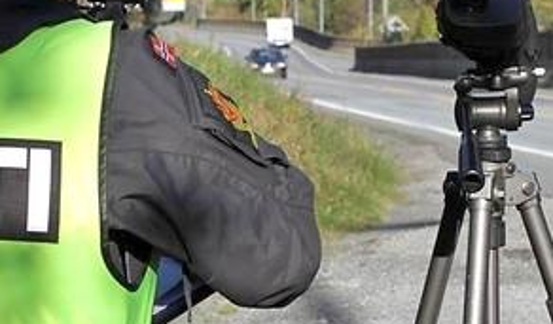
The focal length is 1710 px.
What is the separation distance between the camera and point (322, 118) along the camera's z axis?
52.8 ft

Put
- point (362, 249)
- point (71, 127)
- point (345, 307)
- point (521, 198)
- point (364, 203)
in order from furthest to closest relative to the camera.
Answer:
point (364, 203)
point (362, 249)
point (345, 307)
point (521, 198)
point (71, 127)

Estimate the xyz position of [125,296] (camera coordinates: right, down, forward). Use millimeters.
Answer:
(-191, 170, 2175)

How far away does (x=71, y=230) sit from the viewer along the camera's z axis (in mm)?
2111

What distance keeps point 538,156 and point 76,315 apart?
14.9m

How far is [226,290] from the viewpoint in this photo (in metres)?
2.23

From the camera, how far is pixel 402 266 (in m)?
9.31

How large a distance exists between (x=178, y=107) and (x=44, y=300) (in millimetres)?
294

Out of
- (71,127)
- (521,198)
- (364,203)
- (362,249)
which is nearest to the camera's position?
(71,127)

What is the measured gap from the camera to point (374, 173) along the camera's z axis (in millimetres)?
13343

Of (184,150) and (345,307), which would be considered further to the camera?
(345,307)

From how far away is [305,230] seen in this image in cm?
228

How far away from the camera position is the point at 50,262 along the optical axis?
2120mm

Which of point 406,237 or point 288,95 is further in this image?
point 288,95

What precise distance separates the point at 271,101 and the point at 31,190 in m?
12.7

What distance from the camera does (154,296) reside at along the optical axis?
2282mm

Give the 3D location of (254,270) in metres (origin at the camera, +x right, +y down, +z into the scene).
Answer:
(-0.03, 0.14, 2.23)

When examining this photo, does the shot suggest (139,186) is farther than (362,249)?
No

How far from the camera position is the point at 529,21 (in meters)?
3.70

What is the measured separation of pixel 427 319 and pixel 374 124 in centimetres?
1795

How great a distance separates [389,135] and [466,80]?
1589cm

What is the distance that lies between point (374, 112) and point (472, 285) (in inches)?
835

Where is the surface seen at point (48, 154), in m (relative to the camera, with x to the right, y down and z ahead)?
(-0.28, -0.01, 2.12)
